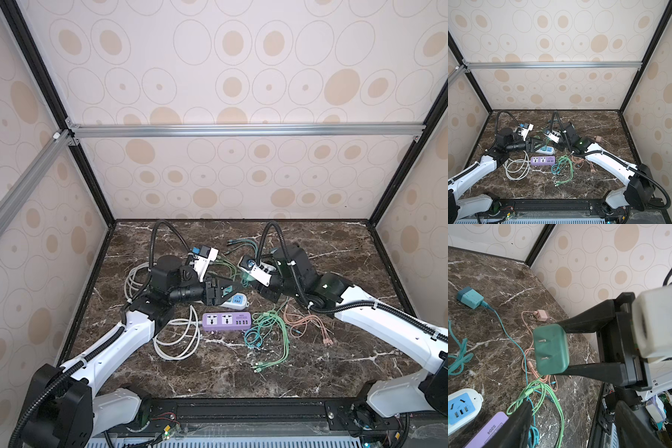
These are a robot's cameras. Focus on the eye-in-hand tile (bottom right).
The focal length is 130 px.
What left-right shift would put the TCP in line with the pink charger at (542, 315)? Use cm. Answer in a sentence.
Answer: For the fingers to line up with the pink charger at (542, 315), the hand should shift 11.7 cm to the left.
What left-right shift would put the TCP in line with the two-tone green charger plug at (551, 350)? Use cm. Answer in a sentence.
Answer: For the fingers to line up with the two-tone green charger plug at (551, 350), the hand should shift 1.7 cm to the left.
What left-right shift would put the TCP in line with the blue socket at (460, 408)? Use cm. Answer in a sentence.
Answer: For the fingers to line up with the blue socket at (460, 408), the hand should shift 18.3 cm to the left.
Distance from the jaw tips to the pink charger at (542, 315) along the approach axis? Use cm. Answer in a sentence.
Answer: The approach-axis offset between the TCP and the pink charger at (542, 315) is 42.4 cm.
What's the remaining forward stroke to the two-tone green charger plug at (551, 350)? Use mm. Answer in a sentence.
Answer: The fingertips would draw even with the two-tone green charger plug at (551, 350) after a forward move of 30 mm.
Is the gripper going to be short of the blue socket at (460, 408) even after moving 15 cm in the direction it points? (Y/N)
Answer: N
